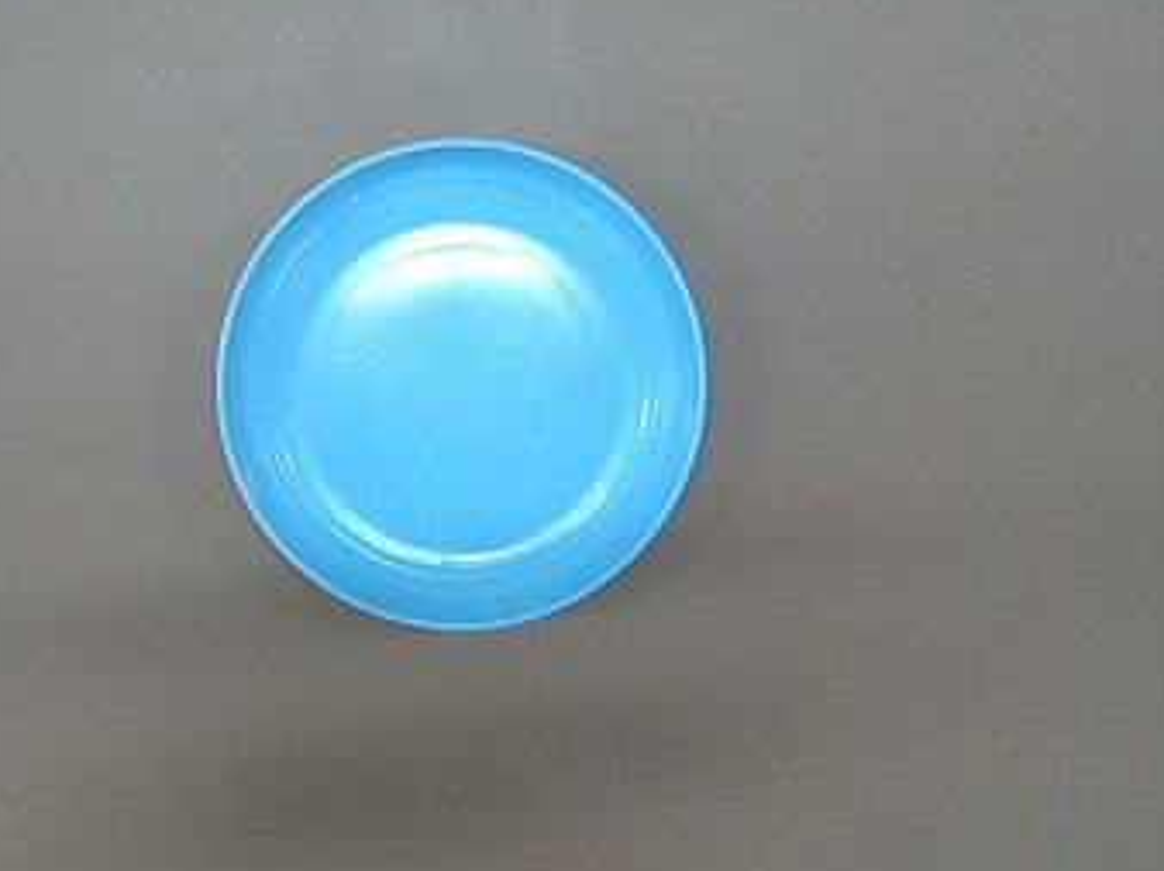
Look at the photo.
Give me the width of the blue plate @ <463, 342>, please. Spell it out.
twenty centimetres
